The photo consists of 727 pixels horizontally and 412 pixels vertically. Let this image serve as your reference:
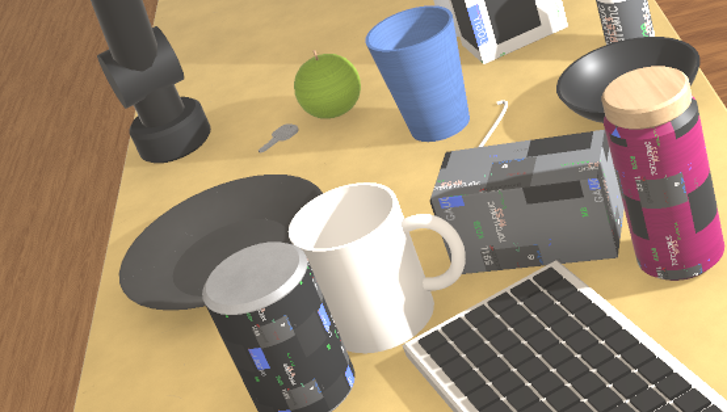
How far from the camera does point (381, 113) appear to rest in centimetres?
120.3

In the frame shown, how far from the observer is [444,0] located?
1270mm

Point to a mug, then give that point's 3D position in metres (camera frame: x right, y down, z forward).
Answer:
(374, 267), at (0.008, 0.042, 0.866)

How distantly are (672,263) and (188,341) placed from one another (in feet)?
1.254

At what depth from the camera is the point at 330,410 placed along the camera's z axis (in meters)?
0.857

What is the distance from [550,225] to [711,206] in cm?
11.9

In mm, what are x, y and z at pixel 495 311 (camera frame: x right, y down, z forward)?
(92, 74, 873)

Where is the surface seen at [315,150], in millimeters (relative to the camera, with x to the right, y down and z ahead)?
(-45, -52, 1183)

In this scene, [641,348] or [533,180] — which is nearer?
[641,348]

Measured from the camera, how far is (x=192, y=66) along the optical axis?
1441 mm

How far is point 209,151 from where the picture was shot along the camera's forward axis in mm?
1250

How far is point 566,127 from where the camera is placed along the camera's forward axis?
107.5cm

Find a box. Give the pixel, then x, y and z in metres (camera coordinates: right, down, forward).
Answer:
(532,202), at (0.120, -0.002, 0.892)

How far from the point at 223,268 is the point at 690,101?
1.073 feet

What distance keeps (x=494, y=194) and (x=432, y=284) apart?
0.079 meters

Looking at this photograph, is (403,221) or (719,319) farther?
(403,221)

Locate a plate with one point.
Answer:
(209,236)

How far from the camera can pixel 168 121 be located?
125.0 cm

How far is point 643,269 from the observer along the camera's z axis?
2.857 ft
